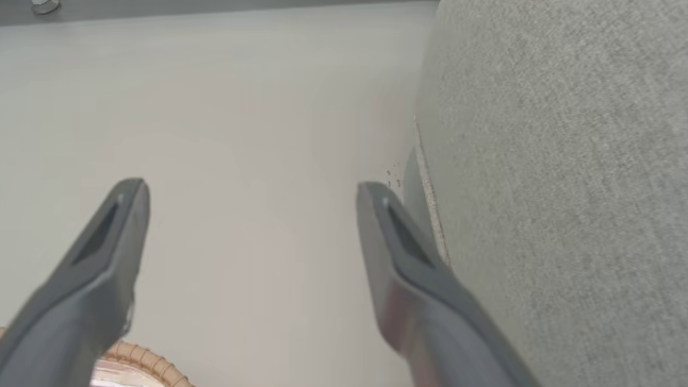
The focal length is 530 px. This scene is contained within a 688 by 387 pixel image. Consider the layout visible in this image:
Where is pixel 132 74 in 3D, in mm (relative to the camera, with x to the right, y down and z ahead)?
(-236, -133, 551)

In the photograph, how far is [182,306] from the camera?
419 millimetres

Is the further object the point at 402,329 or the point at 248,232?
the point at 248,232

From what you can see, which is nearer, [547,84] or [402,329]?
[402,329]

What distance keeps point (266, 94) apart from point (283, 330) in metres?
0.249

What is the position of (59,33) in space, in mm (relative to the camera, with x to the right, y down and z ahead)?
(-349, -198, 582)

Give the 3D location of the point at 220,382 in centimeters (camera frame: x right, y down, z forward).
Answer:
(-9.1, 14.1, 39.2)

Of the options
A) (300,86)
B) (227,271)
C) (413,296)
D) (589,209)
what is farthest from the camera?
(300,86)

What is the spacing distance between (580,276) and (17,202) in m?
0.469

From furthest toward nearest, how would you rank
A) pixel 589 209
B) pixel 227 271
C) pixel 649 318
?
pixel 227 271, pixel 589 209, pixel 649 318

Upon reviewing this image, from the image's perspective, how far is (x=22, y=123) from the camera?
507 millimetres

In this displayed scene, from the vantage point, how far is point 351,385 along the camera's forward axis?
0.401 metres

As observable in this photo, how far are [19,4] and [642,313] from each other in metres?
0.732

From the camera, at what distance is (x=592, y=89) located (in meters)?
0.197

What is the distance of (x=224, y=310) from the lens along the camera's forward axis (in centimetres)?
42.0

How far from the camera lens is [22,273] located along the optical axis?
0.422 m

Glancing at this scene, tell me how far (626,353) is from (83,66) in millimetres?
572

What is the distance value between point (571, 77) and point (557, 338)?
0.306ft

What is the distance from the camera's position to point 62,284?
3.05 inches

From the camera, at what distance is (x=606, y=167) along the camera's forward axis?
18.9 centimetres

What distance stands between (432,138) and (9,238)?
380mm

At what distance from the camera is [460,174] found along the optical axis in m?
0.294

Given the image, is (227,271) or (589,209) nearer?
(589,209)
